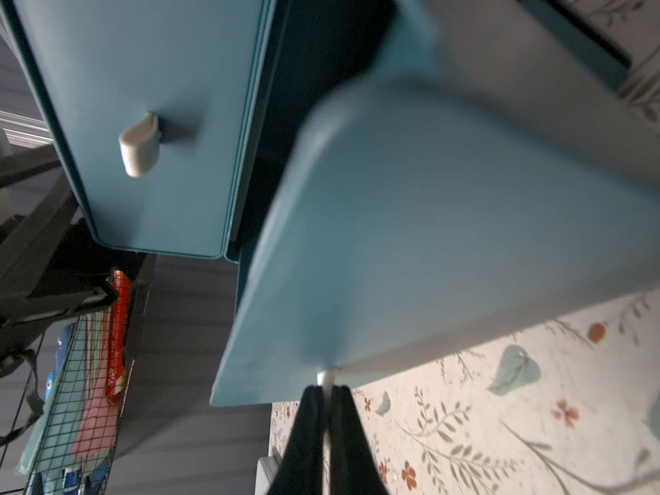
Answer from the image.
farther one between pixel <83, 384> and pixel <276, 55>: pixel <83, 384>
farther one between pixel <113, 196> and pixel <108, 390>: pixel <108, 390>
farther one between pixel <178, 441> and pixel <344, 405>: pixel <178, 441>
